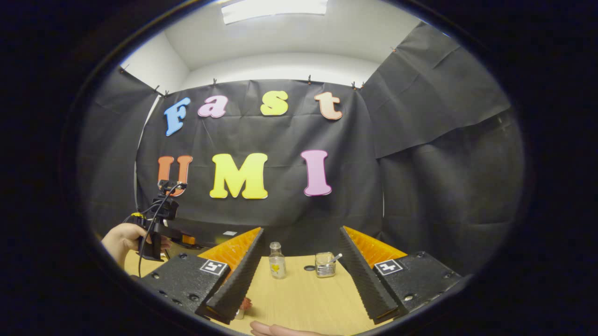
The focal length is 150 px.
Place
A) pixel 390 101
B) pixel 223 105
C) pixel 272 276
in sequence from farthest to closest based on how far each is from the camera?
pixel 223 105, pixel 390 101, pixel 272 276

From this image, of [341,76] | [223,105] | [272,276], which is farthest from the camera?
[341,76]

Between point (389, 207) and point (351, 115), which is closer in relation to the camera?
point (389, 207)

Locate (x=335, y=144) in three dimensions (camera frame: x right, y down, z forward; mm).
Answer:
(226, -196, 922)

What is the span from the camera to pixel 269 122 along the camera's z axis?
0.929 metres

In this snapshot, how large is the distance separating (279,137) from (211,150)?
448mm

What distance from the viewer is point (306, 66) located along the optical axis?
1.132 meters

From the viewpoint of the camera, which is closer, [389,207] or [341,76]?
[389,207]

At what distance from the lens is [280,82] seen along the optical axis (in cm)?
100.5

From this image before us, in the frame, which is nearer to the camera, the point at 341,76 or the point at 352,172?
the point at 352,172

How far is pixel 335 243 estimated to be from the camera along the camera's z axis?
2.610 feet

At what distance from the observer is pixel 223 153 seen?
836mm

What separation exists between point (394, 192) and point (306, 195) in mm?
520

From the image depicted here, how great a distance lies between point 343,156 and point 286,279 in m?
0.845

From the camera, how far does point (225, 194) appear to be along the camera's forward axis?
792 mm

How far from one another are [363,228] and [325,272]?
0.455m

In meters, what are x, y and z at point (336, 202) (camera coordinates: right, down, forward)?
(0.218, 0.212, 0.860)

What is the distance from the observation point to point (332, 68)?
117.2 centimetres

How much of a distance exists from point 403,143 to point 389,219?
509 millimetres

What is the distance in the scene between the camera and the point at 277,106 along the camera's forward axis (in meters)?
0.961

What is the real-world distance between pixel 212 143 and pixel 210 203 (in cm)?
42.8

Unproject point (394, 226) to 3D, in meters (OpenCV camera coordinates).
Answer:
(0.551, 0.365, 0.694)

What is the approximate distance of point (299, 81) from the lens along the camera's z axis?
103.8 centimetres
